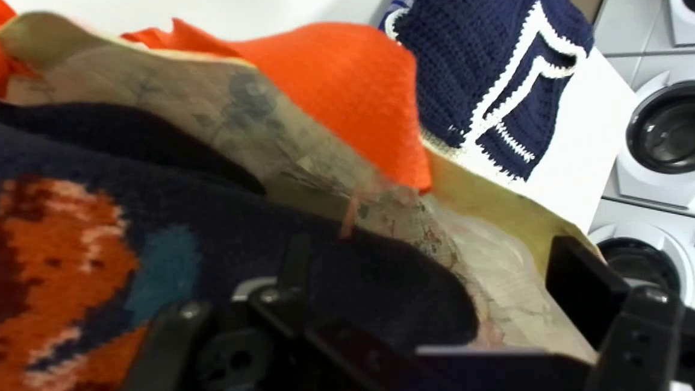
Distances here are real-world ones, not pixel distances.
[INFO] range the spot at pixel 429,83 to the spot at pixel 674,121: 218 cm
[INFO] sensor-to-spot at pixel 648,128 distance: 210 cm
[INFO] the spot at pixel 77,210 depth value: 15 cm
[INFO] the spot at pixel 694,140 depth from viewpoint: 197 cm
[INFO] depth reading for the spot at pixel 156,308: 16 cm
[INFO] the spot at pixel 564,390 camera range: 8 cm
